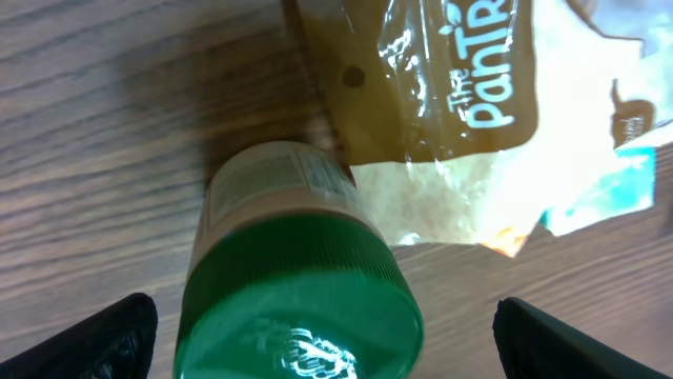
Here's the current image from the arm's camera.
fingertip-to-packet @ 468,82 displacement - right: 0.043 m, up: 0.057 m, forward: 0.040 m
